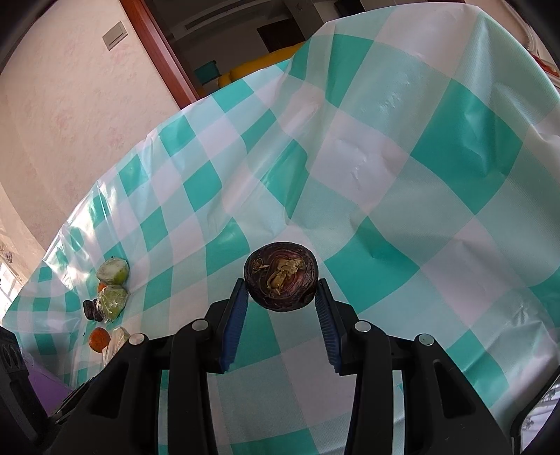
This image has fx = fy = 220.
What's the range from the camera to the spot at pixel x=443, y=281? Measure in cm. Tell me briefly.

That's 10.6 cm.

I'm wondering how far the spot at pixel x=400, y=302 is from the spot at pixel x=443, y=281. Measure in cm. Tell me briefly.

I get 3.3 cm.

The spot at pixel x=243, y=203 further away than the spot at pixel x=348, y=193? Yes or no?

yes

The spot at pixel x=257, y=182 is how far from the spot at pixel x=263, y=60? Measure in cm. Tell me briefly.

I'd say 123.3 cm.

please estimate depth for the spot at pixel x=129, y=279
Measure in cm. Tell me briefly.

About 29.7 cm.

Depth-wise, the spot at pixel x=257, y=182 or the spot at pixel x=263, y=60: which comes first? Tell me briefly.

Should be the spot at pixel x=257, y=182.

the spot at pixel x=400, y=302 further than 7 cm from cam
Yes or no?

yes

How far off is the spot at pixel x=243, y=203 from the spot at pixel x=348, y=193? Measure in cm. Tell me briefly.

They're about 12.4 cm apart.

